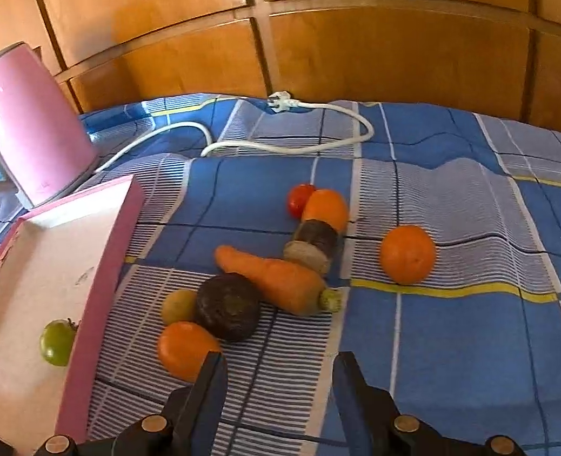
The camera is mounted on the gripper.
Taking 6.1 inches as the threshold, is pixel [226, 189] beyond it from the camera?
yep
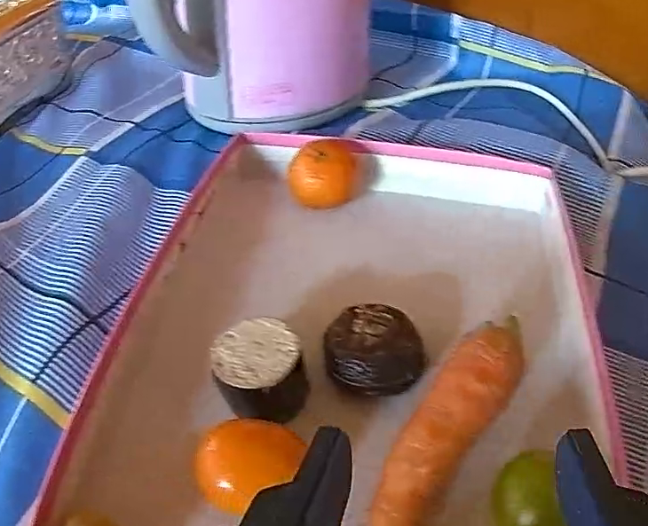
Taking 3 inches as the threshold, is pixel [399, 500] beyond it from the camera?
yep
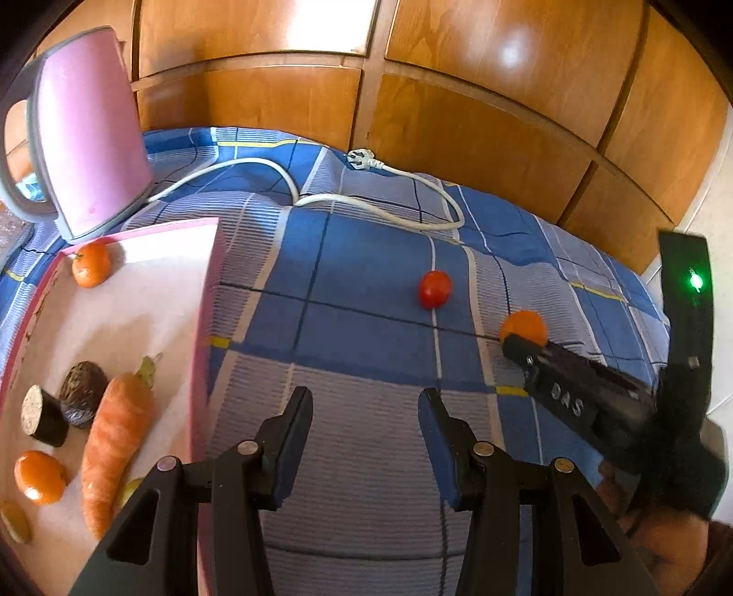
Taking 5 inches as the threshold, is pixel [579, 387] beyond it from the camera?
nope
